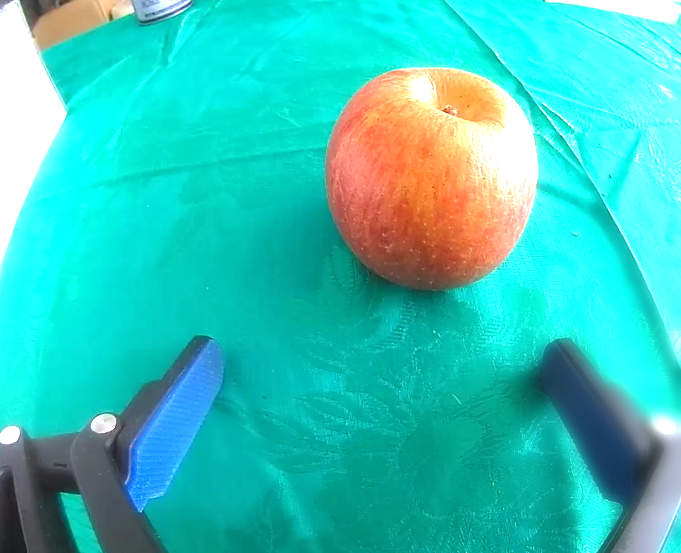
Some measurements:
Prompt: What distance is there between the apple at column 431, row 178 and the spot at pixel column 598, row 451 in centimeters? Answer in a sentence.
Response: My estimate is 7.8 centimeters.

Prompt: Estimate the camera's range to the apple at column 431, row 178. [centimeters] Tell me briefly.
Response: Approximately 8.5 centimeters.

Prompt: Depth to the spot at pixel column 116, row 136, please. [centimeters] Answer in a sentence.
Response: The depth is 19.0 centimeters.

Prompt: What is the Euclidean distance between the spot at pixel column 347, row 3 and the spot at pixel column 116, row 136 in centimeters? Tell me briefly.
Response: ~20.8 centimeters

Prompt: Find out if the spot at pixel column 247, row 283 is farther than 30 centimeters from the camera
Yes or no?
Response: no

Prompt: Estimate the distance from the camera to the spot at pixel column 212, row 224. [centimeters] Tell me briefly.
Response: Roughly 14.9 centimeters.

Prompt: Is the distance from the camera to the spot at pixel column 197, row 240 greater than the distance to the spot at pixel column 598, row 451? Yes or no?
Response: yes

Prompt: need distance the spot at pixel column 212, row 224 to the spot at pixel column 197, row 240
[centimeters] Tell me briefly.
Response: About 0.9 centimeters.

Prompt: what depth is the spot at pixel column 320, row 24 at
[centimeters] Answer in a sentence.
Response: It's about 23.6 centimeters away.

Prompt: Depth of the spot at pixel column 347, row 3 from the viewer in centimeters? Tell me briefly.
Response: Around 25.7 centimeters.

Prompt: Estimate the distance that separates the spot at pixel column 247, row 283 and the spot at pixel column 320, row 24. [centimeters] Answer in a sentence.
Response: I'd say 20.9 centimeters.

